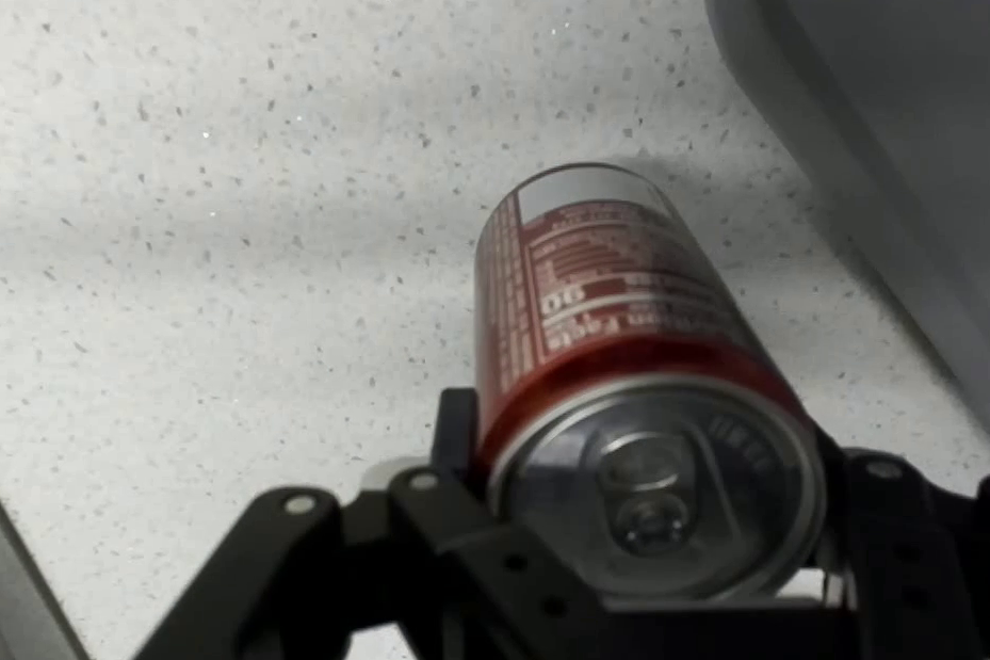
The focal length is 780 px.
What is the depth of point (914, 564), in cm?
9.1
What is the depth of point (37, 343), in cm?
26.7
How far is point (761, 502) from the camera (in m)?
0.13
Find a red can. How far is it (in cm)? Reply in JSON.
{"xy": [651, 459], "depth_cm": 13.0}
